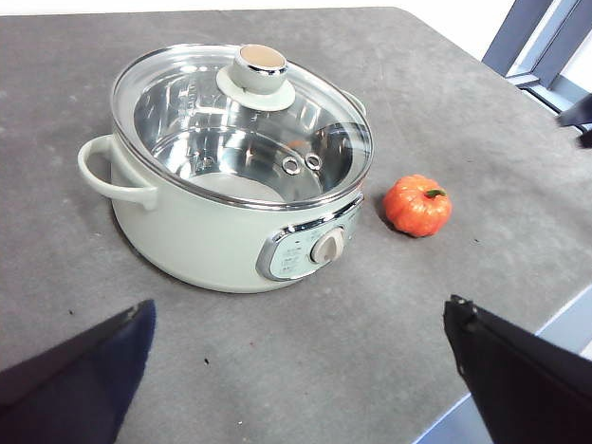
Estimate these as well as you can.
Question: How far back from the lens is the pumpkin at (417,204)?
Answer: ~20.4 inches

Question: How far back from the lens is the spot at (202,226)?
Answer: ~13.5 inches

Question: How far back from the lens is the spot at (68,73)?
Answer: ~23.6 inches

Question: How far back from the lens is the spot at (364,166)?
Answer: ~15.8 inches

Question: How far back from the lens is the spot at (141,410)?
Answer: ~13.2 inches

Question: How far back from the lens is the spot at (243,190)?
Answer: ~20.2 inches

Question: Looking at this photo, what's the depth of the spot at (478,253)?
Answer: ~21.9 inches

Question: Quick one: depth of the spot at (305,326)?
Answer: ~16.6 inches

